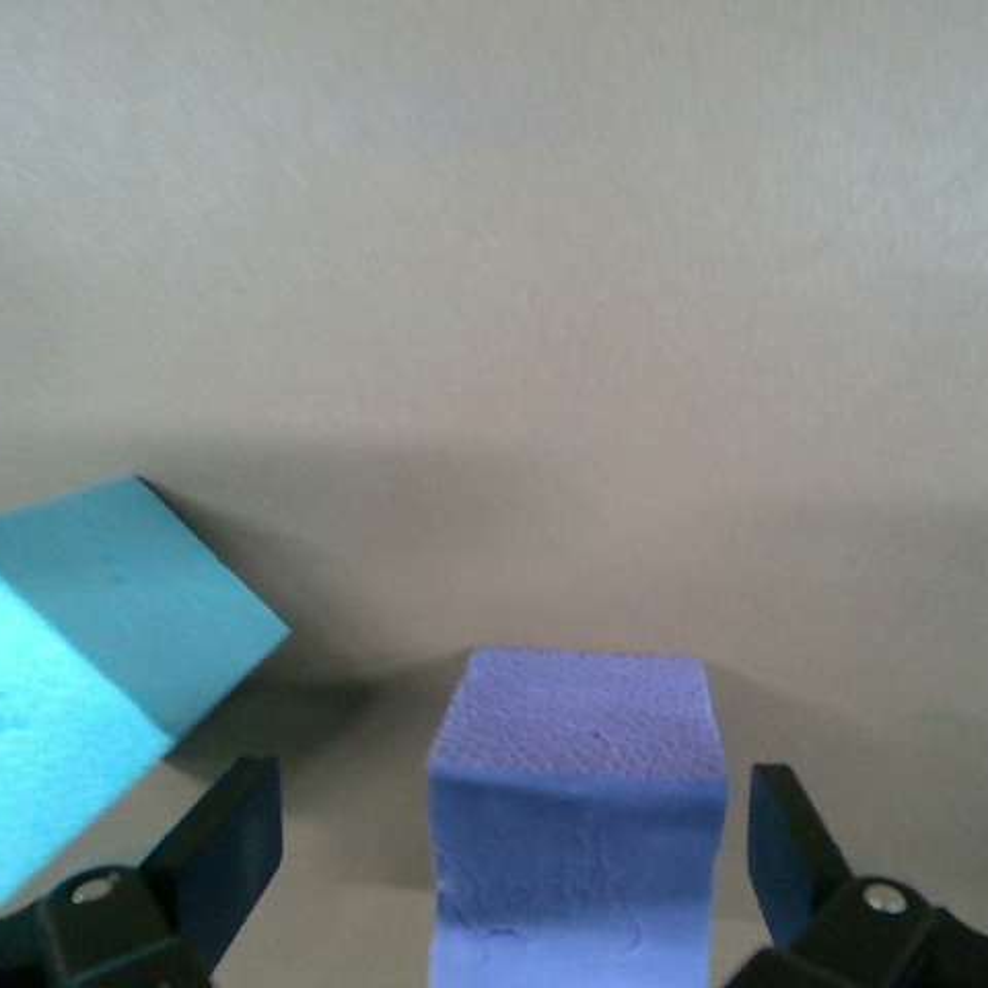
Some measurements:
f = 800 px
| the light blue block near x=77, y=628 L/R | Left. |
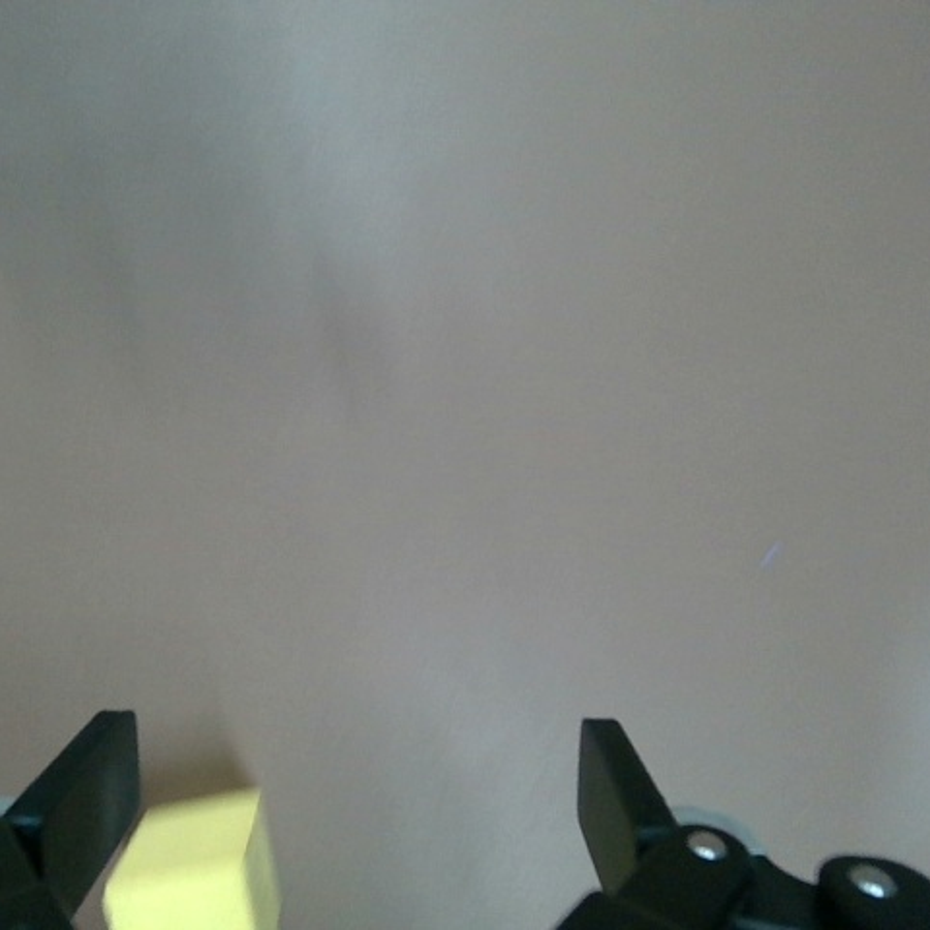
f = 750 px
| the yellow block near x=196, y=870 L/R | Left. |
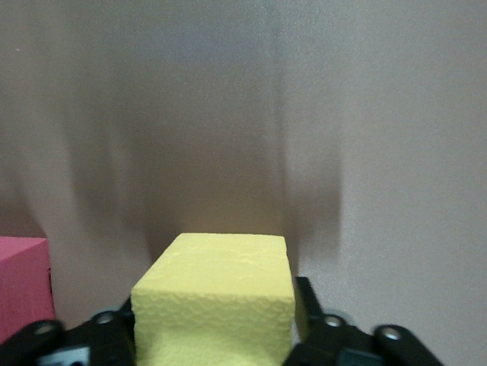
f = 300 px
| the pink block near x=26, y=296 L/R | Left. |
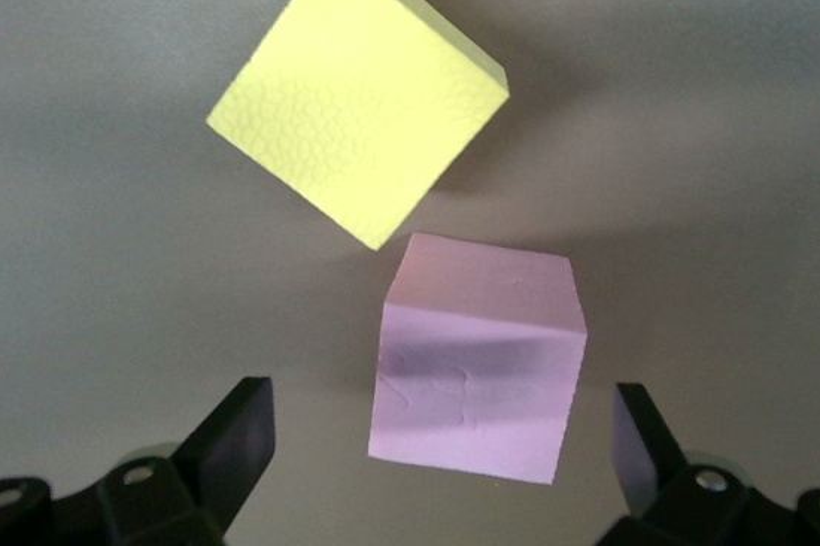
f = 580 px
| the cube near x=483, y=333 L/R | Right. |
